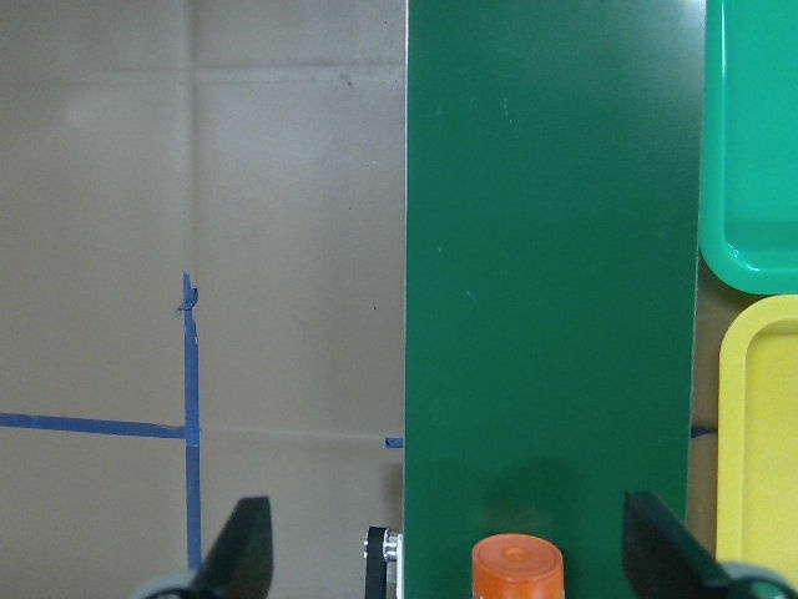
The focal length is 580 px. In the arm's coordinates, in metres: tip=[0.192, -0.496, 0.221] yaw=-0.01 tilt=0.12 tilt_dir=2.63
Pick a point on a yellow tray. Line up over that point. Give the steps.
Yellow tray: at (757, 398)
Going straight down, the gripper lands at: (455, 399)
Error right in the picture ≈ 0.184 m
Error up in the picture ≈ -0.013 m
Picture right, in the arm's axes = (cos(yaw), sin(yaw)) = (cos(-0.01), sin(-0.01)) = (1.000, -0.010)
Picture up, in the arm's axes = (-sin(yaw), cos(yaw)) = (0.010, 1.000)
Move = error right × picture right + error up × picture up = 0.184 × (1.000, -0.010) + (-0.013) × (0.010, 1.000) = (0.184, -0.015) m
Goal = tip + move = (0.192, -0.496) + (0.184, -0.015) = (0.376, -0.511) m
Distance to move = √(0.184² + (-0.015)²) = 0.185 m
Lined up before the move (within 0.02 m)? 0.185 ≥ 0.02, so no
